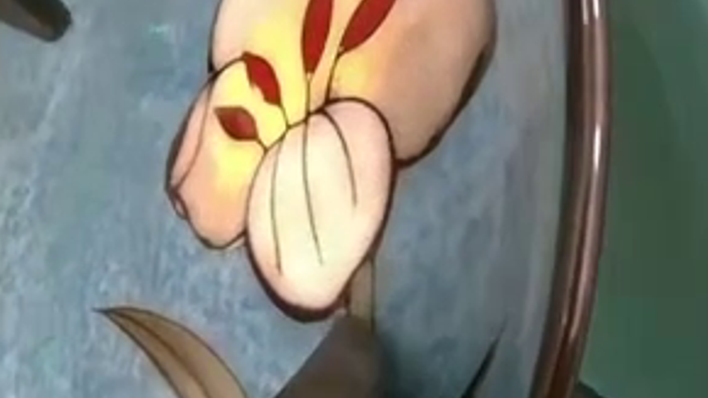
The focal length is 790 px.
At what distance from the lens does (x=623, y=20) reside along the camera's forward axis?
154 mm

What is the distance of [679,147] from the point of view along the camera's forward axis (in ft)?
0.48

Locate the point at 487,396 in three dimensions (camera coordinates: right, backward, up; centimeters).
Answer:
(1.4, -8.3, -2.1)

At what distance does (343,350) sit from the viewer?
0.308ft

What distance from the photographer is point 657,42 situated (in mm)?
151

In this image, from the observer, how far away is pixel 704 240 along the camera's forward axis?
0.14 m

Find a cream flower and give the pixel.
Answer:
[311,59]

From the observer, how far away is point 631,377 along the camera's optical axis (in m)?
0.14

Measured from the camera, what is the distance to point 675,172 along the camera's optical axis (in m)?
0.15

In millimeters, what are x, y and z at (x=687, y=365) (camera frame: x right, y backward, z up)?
(61, -142, -30)

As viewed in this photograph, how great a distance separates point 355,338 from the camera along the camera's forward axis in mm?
98
